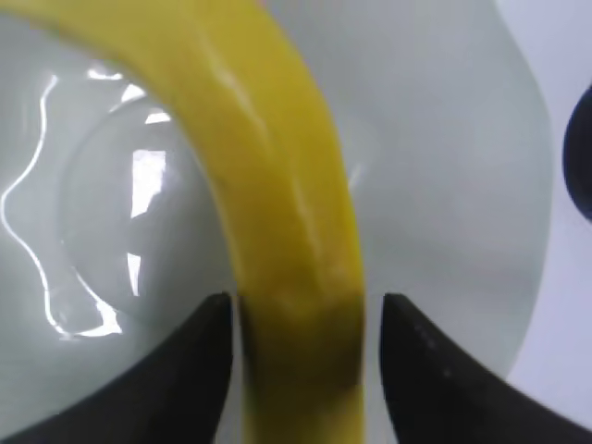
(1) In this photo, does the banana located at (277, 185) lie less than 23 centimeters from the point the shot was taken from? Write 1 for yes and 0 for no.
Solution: 1
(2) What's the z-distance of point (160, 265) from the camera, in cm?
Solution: About 16.9 centimeters.
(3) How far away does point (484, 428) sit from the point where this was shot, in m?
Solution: About 0.064 meters.
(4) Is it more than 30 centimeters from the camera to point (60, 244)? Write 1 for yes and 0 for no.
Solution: 0
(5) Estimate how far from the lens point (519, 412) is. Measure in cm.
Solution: About 6.9 centimeters.
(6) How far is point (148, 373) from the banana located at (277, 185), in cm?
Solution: About 4.6 centimeters.
